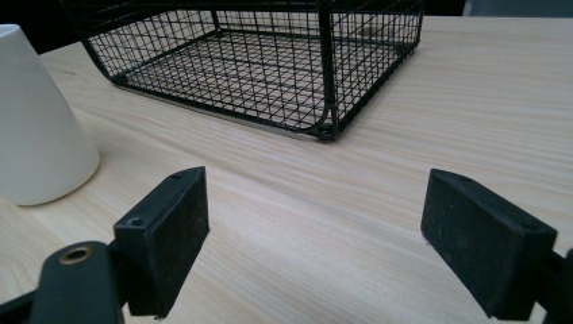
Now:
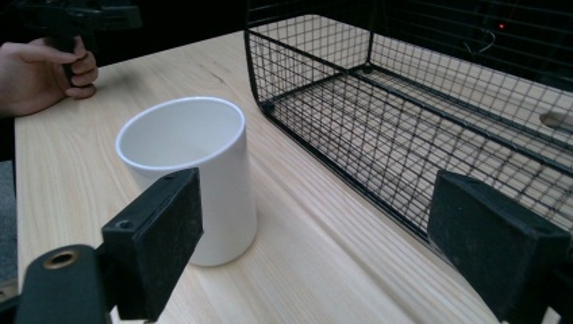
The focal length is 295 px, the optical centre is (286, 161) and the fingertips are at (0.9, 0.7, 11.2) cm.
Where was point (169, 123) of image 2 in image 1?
out of view
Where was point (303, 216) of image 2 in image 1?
[150, 142]
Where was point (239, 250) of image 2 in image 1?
[80, 182]
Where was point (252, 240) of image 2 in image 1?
[94, 172]
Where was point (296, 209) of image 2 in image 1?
[144, 140]
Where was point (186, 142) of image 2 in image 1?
out of view
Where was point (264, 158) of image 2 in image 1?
[114, 115]
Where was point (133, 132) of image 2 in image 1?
out of view
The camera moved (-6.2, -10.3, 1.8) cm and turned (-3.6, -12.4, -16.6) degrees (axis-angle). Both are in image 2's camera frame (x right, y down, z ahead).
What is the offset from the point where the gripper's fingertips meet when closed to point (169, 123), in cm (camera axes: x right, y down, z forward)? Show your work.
In image 1: out of view, so can't triangulate
Depth: about 19.9 cm
Right of the camera = (x - centre x) * depth / focal length = (169 - 286) * 19.9 / 295 = -7.9 cm
Down from the camera = (y - centre y) * depth / focal length = (123 - 161) * 19.9 / 295 = -2.6 cm
Offset = (right, down, depth) - fingertips = (-7.9, -2.6, 19.9) - (0.9, 0.7, 11.2) = (-8.8, -3.3, 8.7) cm
Between the fingers? no
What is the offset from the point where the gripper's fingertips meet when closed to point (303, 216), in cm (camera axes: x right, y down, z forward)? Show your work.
In image 1: (150, 142)
Lens distortion: small
Corrected for the turn = (150, 142) rotated by (3.6, 12.4, 16.6) degrees = (232, 98)
Shift in y = 98 - 216 = -118 px
Pixels from centre = 98 - 161 = -63 px
Depth = (focal length * move down - pixels from centre * move ahead) / shift = (295 * (-10.3) - (-63) * 1.8) / (-118) = (-3038.5 - (-113.4)) / (-118) = -2925.1 / (-118) = 24.8 cm
Right of the camera = (x - centre x) * depth / focal length = (303 - 286) * 24.8 / 295 = 1.4 cm
Down from the camera = (y - centre y) * depth / focal length = (216 - 161) * 24.8 / 295 = 4.6 cm
Offset = (right, down, depth) - fingertips = (1.4, 4.6, 24.8) - (0.9, 0.7, 11.2) = (0.5, 3.9, 13.6) cm
Between the fingers? no
